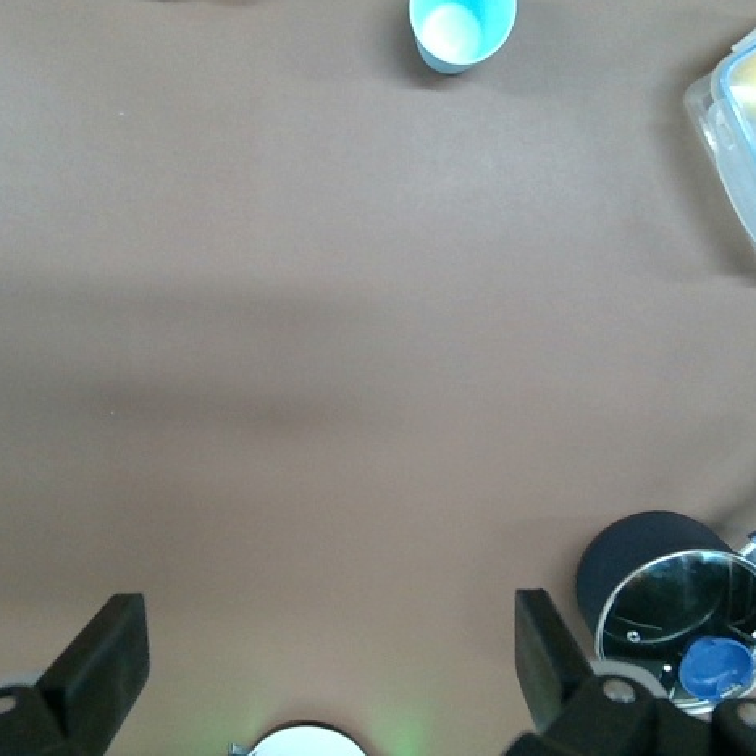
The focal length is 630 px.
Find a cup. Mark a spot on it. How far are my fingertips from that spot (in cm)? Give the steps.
Where the fingertips would meet: at (334, 598), depth: about 16.4 cm
Cup: at (462, 20), depth: about 51.2 cm
Forward = object depth - fingertip depth = 51.2 - 16.4 = 34.8 cm
Right of the fingertips: about 8.3 cm
Down from the fingertips: about -34.9 cm
Straight-line distance = sqrt(forward^2 + right^2 + down^2) = sqrt(34.8^2 + 8.3^2 + (-34.9)^2) = 50.0 cm
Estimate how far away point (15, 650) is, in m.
0.677
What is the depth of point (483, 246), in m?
0.573
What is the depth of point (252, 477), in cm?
62.8
